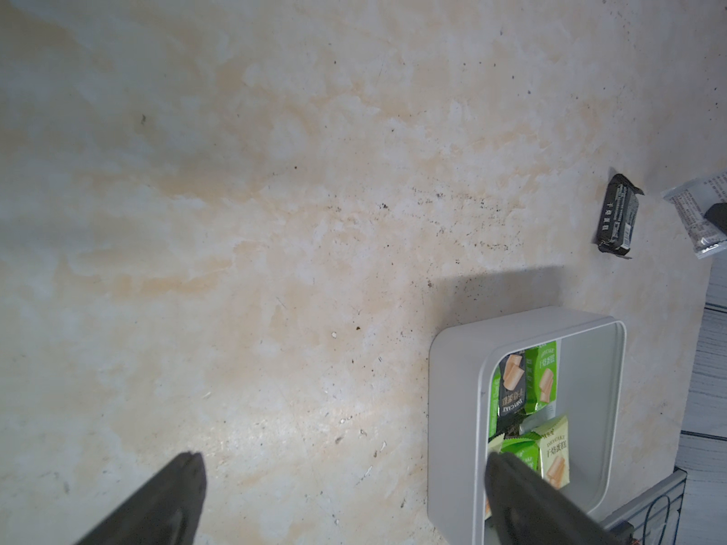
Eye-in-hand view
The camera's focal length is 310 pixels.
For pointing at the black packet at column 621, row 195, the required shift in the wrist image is up.
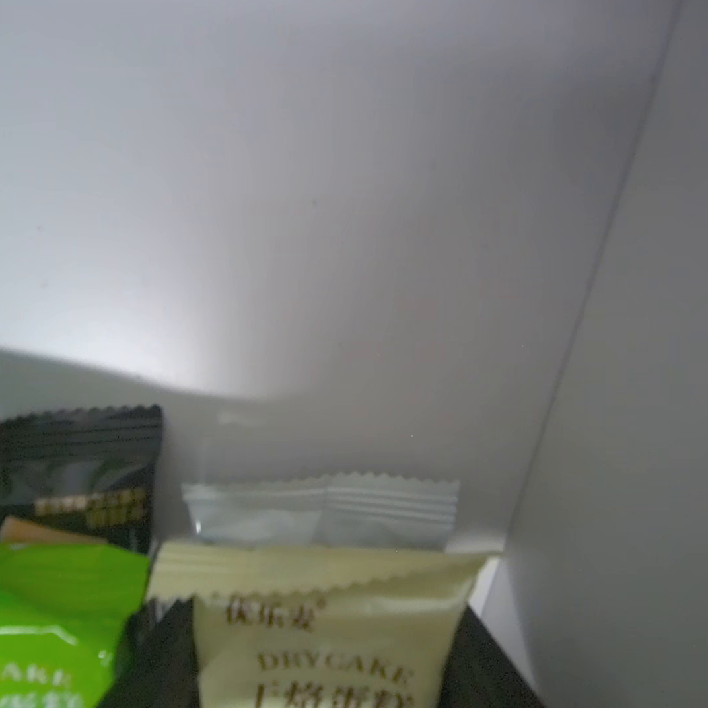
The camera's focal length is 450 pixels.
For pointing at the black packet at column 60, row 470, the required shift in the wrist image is up.
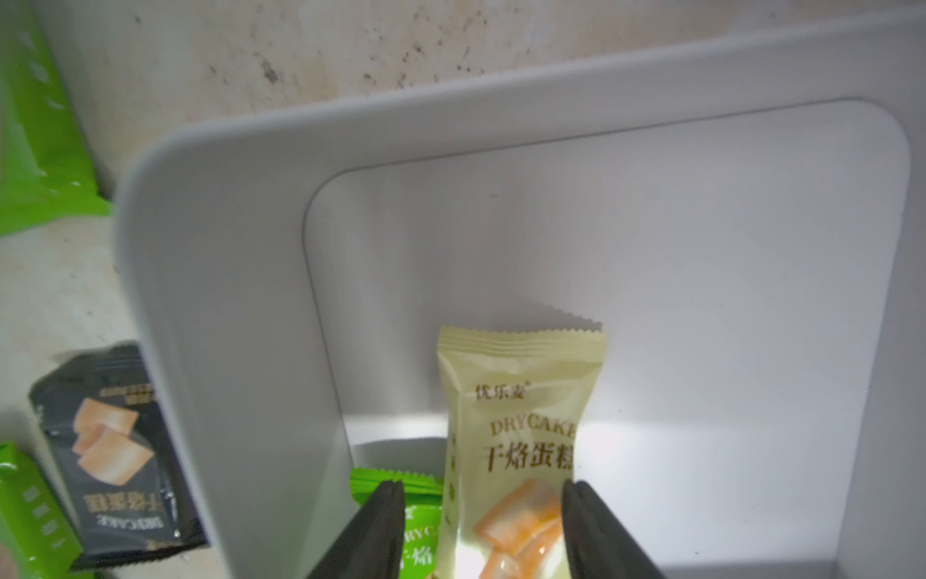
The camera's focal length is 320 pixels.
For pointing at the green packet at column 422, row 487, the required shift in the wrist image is down.
